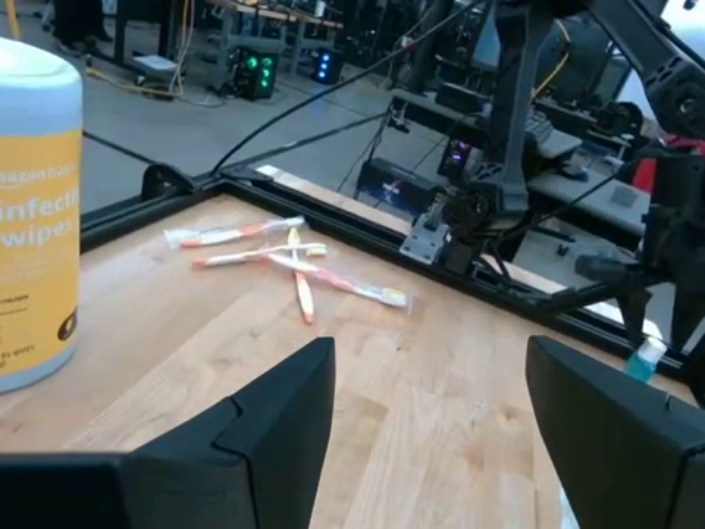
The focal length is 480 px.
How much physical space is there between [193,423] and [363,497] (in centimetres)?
31.5

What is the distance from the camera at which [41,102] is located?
270 mm

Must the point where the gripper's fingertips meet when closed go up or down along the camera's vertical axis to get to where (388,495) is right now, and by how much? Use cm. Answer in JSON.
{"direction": "down", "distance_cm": 15.2}

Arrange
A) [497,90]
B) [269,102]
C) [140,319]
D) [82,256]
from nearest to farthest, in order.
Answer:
[140,319] < [82,256] < [497,90] < [269,102]

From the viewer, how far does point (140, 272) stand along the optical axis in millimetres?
507

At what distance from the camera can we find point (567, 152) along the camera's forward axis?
1.302 meters

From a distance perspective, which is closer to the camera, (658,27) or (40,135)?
(40,135)

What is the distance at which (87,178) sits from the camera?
2.466 metres

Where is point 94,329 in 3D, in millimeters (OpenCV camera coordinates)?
(-219, 56, 419)

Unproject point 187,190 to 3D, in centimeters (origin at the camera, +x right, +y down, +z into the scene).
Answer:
(-22.1, -10.0, 65.6)

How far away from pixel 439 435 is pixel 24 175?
0.359 m

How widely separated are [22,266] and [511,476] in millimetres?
395

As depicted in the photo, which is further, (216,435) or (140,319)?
(140,319)

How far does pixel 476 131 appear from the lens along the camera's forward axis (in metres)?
1.164

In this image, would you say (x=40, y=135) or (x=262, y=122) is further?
(x=262, y=122)

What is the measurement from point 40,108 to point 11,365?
174 mm

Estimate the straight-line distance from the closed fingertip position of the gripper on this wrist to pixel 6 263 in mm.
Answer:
291

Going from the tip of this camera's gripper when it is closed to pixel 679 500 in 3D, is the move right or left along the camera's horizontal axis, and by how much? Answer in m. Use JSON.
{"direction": "right", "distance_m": 0.023}

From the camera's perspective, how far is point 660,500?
0.059 meters

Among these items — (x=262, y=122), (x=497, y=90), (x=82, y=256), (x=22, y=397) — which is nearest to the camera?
(x=22, y=397)

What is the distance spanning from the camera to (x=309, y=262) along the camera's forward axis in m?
0.627

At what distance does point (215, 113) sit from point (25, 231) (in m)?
4.077

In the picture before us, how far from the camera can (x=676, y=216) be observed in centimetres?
44.3

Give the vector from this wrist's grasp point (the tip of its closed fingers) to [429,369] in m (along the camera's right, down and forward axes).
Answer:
(0.065, 0.091, 0.389)

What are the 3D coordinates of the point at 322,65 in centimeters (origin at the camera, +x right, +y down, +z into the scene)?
(-33.0, -225.1, 542.4)

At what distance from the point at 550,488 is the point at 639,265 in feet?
0.804

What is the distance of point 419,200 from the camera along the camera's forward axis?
10.578ft
